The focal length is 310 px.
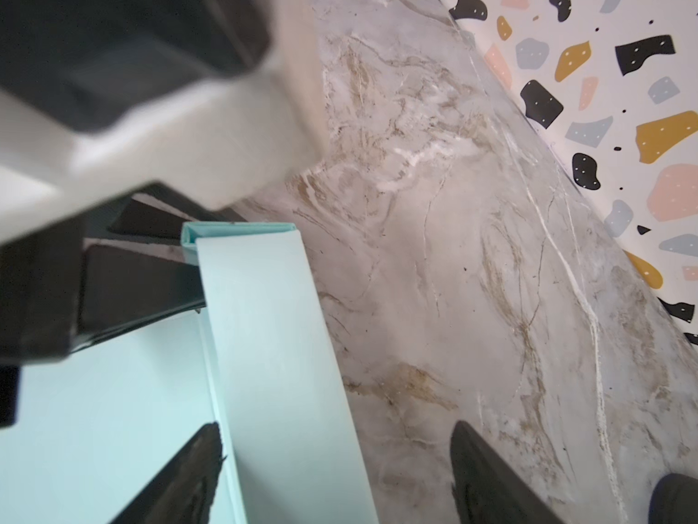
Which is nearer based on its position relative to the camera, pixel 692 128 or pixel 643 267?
pixel 692 128

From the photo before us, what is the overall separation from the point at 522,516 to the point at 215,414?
6.39 inches

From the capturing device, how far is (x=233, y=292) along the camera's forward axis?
100 mm

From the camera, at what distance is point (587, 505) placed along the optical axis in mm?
255

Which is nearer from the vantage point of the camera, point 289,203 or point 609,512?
point 289,203

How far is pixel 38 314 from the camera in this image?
0.215ft

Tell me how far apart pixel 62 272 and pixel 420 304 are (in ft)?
0.731

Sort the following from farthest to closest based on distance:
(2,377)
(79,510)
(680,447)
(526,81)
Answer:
(526,81) > (680,447) > (79,510) > (2,377)

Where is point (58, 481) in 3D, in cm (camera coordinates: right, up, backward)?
(-14.2, -10.0, -14.4)

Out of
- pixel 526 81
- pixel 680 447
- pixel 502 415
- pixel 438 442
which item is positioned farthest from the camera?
pixel 526 81

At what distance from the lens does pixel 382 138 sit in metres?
0.292

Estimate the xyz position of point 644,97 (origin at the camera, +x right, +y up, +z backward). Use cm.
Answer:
(31.2, 16.3, -34.3)

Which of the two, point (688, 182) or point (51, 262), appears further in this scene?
point (688, 182)

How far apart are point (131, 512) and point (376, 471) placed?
174 mm

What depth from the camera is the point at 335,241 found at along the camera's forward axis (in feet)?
0.791

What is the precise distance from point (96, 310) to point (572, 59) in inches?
19.40

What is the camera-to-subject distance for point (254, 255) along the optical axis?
107mm

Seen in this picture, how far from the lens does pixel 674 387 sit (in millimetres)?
341

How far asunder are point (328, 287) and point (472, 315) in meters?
0.131

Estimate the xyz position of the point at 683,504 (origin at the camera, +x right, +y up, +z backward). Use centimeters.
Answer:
(28.3, -19.2, -27.6)

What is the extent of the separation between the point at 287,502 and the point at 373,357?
0.138 m

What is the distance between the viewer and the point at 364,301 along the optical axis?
23.5 centimetres

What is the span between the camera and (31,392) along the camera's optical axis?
0.149 meters
